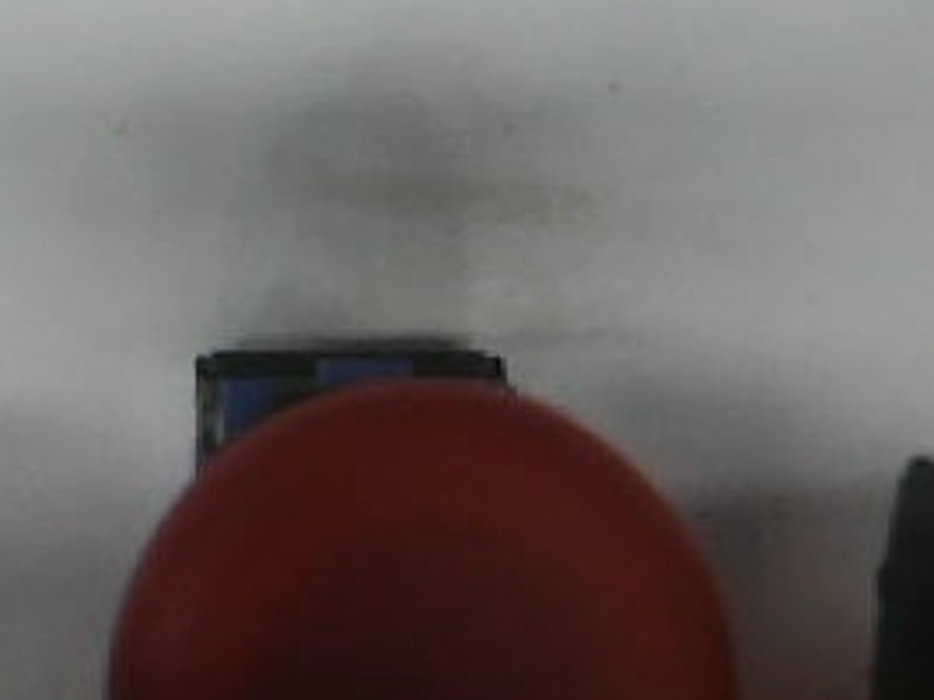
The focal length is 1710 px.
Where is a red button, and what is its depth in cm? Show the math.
Pixel: (421, 691)
Endpoints: (110, 698), (732, 698)
Size in the image = 732 - 110 = 622 px
Actual size ≈ 3.9 cm
Distance = focal length × actual size / size in the image = 1710 × 3.9 / 622 = 10.7 cm
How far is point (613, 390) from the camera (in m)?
0.18
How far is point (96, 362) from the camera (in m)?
0.18
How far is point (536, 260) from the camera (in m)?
0.18
